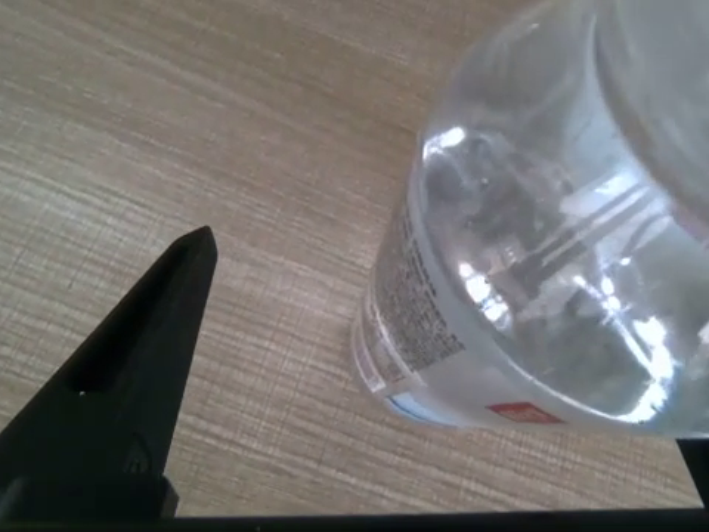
Depth to point <53, 247>, please. The range from the camera to point <53, 247> is 0.196 m.
Tell me the distance from the viewpoint to point <220, 376>. Looking through the camera, point <220, 376> is about 0.191 m away.
Give me the range from the camera to point <334, 260>. The camera is separated from point <334, 260> by 0.211 m.
How far does point <126, 118> lie from the point of view of this shot? From the viewpoint of this photo, point <126, 118> is 0.215 m away.
